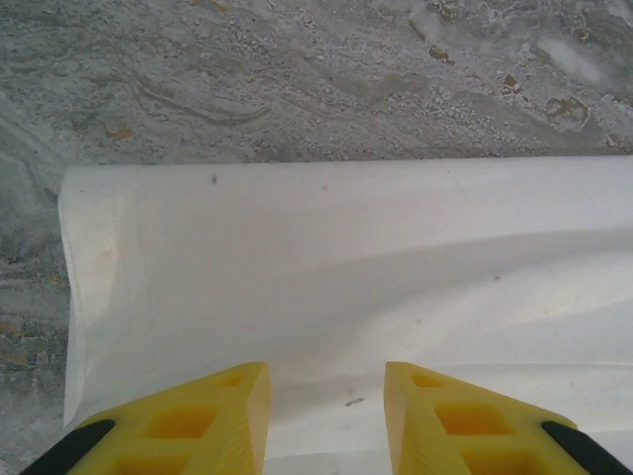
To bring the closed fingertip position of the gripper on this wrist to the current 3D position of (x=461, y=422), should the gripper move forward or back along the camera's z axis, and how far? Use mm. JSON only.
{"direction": "back", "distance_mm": 22}

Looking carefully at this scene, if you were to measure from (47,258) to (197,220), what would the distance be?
0.055 meters

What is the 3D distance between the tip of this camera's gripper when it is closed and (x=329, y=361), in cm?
3.5

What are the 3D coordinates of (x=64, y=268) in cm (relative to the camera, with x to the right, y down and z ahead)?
(-8.9, 1.1, 13.3)

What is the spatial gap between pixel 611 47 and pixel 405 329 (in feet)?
0.546

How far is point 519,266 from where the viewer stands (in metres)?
0.153

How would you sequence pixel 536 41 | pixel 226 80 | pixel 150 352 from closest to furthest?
pixel 150 352
pixel 226 80
pixel 536 41

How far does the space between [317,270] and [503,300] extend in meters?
0.073

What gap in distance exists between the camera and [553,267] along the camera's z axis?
158 millimetres

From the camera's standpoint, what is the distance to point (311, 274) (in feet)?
0.438

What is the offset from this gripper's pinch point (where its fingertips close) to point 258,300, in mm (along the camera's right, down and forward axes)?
(-22, -15, 35)

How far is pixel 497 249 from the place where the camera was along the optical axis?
0.153m

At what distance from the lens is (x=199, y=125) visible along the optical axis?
0.145m

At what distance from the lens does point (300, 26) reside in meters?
0.156

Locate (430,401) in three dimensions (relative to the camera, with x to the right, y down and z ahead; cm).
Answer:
(2.0, 3.0, 7.0)

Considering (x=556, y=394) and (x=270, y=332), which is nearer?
(x=270, y=332)

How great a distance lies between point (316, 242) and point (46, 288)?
0.306 ft

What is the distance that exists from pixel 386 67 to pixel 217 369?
0.433 ft

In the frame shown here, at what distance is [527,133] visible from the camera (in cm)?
16.7

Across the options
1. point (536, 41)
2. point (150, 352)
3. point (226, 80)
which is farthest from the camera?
point (536, 41)

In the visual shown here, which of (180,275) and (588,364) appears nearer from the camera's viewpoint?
(180,275)

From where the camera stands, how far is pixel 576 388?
0.153m

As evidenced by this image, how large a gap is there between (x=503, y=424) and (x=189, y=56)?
15.3cm

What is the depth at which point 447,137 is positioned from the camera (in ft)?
0.527

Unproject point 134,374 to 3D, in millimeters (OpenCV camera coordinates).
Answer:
(-58, 42, 119)

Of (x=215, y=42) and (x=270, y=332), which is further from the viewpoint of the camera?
(x=215, y=42)

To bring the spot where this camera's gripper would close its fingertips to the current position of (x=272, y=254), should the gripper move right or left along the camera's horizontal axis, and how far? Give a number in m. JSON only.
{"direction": "left", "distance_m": 0.018}
